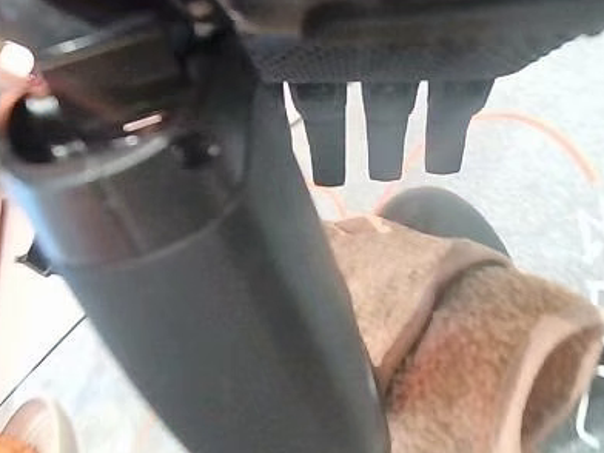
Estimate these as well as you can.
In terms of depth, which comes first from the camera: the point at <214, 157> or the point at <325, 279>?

point at <214, 157>

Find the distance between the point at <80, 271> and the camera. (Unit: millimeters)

64

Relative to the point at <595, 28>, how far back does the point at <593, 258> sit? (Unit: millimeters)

99

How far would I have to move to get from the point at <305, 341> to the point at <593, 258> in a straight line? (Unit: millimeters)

129

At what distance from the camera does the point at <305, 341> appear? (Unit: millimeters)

79

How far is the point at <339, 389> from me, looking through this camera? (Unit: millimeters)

88

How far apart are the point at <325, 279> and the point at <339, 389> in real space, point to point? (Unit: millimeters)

23

